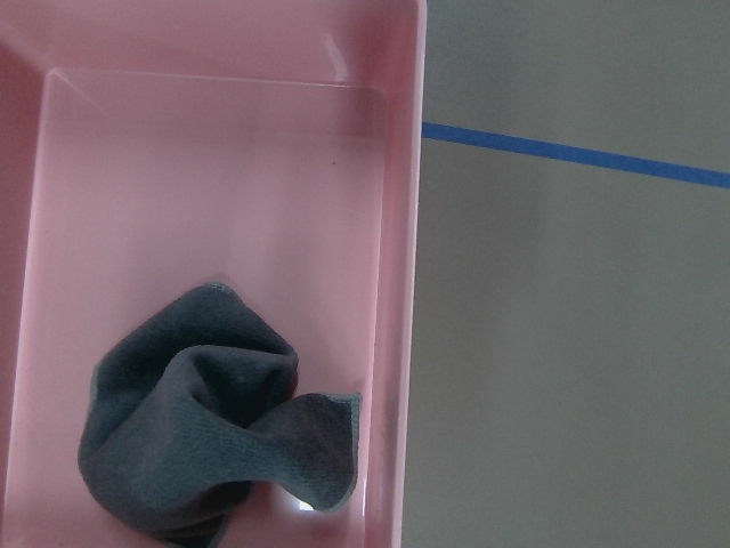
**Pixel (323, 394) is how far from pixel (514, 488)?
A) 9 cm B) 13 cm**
B

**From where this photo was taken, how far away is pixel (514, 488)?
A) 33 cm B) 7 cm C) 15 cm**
A

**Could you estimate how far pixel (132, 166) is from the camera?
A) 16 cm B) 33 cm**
B

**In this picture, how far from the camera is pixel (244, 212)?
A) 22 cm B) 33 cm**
B

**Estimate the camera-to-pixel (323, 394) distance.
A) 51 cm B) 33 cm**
B

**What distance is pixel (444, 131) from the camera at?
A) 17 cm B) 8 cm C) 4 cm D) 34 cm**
D

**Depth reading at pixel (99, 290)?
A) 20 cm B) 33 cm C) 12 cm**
B

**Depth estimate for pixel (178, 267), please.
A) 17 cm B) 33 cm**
B

